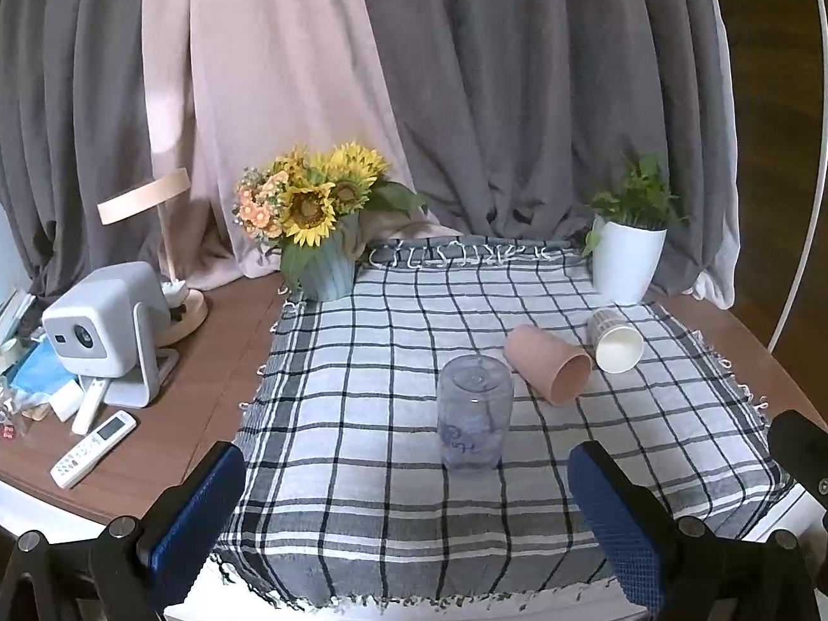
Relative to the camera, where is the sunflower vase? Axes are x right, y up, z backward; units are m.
(-0.132, 0.167, -0.546)
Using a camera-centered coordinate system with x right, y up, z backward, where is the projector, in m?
(-0.390, 0.023, -0.391)
